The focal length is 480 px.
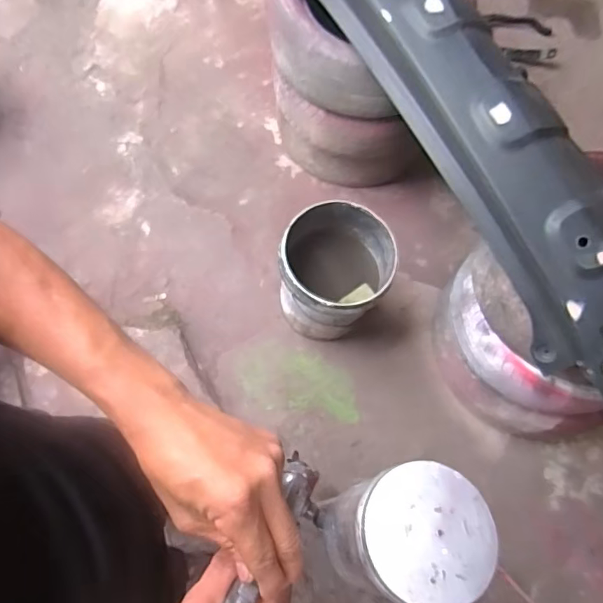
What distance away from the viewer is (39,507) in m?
0.357

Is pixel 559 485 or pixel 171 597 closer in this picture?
pixel 171 597

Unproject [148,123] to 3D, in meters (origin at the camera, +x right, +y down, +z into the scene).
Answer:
(-0.542, -0.607, 1.733)

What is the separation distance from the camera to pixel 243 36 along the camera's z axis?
1.920 metres

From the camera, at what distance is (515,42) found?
6.544ft

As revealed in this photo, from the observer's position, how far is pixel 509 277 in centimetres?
109.7

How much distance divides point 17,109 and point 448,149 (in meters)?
1.491

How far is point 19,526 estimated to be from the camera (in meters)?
0.345

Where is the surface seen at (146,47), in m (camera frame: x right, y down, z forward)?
(-0.581, -0.917, 1.862)

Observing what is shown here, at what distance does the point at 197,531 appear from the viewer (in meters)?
0.292

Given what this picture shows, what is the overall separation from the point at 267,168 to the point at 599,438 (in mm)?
1384

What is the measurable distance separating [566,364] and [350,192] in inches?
36.05

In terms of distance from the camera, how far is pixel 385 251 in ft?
4.366

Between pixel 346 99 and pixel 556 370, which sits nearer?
pixel 556 370

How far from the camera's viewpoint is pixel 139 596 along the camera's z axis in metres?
0.347

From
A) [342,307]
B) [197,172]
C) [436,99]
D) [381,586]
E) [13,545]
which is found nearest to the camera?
[381,586]

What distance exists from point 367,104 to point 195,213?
0.655 m

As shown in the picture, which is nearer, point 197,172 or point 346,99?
point 346,99

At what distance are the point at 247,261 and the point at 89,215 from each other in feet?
1.868

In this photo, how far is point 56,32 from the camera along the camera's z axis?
1.829 meters

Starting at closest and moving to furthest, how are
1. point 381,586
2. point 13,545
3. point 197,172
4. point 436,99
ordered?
point 381,586 → point 13,545 → point 436,99 → point 197,172

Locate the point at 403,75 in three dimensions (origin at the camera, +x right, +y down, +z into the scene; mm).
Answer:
(210, -470, 1105)

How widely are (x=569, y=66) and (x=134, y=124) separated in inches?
65.45
